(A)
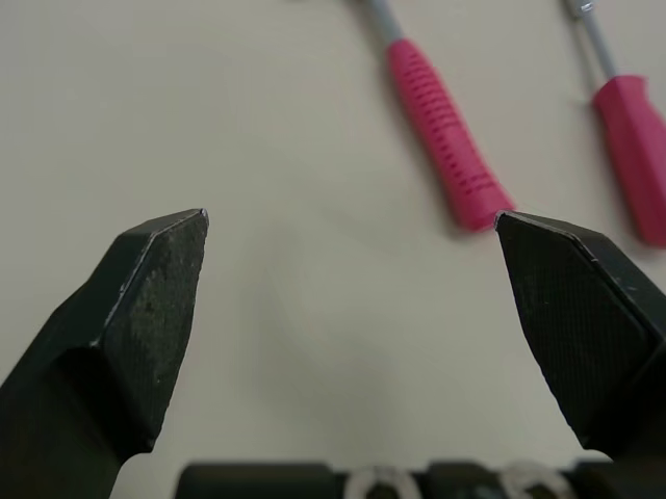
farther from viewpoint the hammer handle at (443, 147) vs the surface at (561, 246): The hammer handle at (443, 147)
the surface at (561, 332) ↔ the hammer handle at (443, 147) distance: 12.9cm
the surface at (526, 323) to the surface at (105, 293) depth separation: 2.5cm
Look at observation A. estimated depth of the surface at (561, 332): 7.1cm
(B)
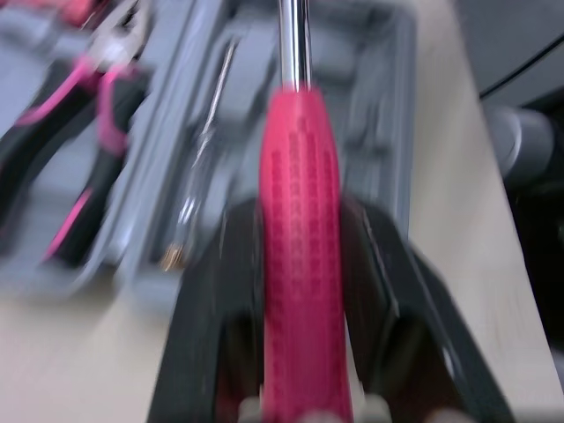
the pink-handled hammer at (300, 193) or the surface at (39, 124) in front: The pink-handled hammer at (300, 193)
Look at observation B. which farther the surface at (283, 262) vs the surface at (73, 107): The surface at (73, 107)
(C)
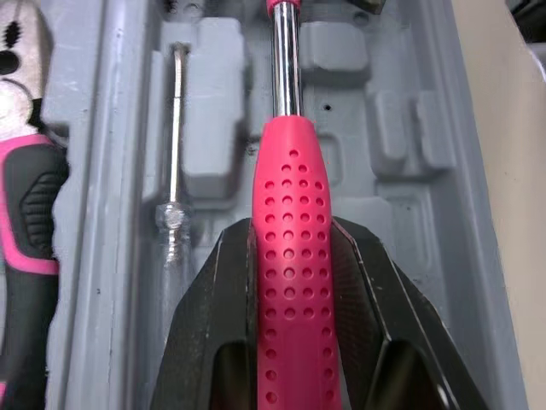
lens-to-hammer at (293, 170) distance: 8.9cm
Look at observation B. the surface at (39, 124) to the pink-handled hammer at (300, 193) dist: 14.9cm
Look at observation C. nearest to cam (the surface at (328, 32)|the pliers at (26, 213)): The pliers at (26, 213)
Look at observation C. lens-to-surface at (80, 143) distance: 9.5cm
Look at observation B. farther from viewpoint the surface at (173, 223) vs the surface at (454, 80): The surface at (454, 80)
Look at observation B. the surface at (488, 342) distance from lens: 17.7cm
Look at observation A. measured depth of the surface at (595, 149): 20.3cm
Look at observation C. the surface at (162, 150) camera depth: 10.1cm
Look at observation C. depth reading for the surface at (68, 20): 10.5cm
